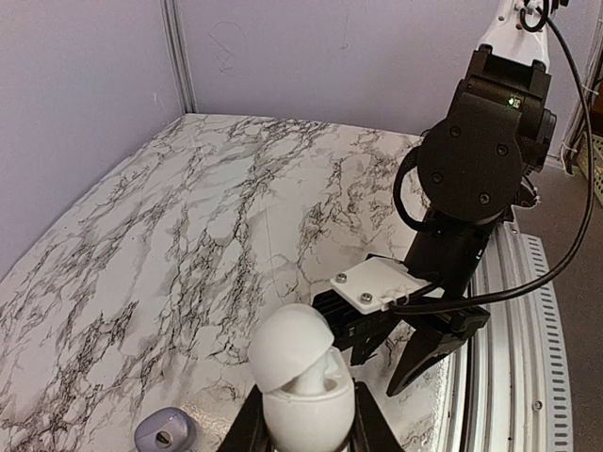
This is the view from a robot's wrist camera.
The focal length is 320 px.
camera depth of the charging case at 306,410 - 65 mm
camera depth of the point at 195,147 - 665 mm
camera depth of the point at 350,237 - 442 mm
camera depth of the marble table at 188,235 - 456 mm
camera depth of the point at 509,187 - 146 mm
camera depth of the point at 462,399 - 266 mm
